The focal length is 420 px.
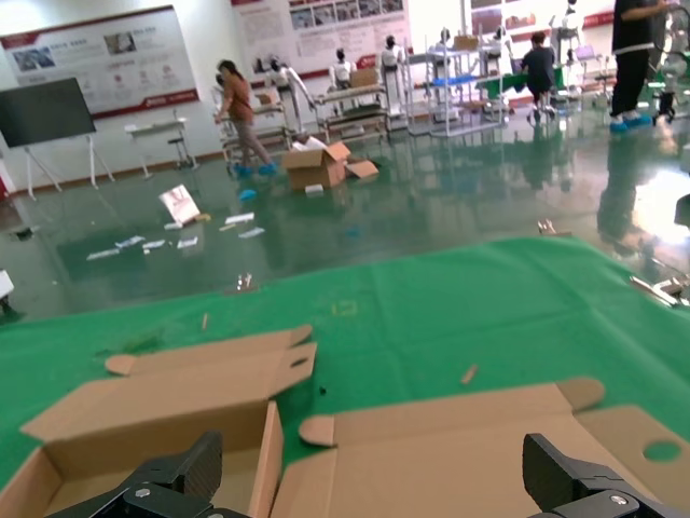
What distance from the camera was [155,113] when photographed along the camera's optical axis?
6784 mm

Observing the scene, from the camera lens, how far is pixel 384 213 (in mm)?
3631

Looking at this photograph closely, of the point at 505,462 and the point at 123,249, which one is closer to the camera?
the point at 505,462

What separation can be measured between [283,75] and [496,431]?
705.5 centimetres

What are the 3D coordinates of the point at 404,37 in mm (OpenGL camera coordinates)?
(906, 3535, -6611)

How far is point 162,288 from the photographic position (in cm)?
286.4

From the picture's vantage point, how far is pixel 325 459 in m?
0.399

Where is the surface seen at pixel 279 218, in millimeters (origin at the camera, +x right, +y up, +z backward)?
(-624, 400, -3914)

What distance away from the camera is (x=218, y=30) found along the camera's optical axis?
6.484 meters

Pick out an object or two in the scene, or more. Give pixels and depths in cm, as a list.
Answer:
- empty box [163,422]: 42.7 cm

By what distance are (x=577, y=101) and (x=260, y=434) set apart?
26.132ft

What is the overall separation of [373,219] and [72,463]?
318.4 centimetres

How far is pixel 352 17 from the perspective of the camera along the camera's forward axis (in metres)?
6.476

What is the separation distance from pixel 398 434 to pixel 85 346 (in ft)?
1.851

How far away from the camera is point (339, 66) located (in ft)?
21.732

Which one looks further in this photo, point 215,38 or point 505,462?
point 215,38

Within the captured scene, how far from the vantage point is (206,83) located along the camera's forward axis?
674.1 cm

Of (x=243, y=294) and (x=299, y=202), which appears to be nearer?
(x=243, y=294)
